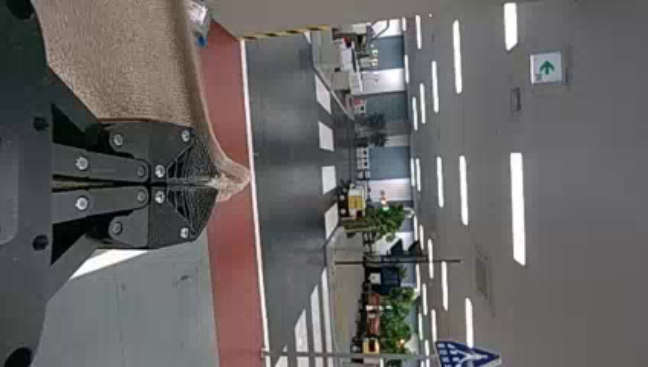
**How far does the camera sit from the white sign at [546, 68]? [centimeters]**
262.2

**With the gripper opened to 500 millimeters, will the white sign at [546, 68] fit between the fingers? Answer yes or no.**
yes

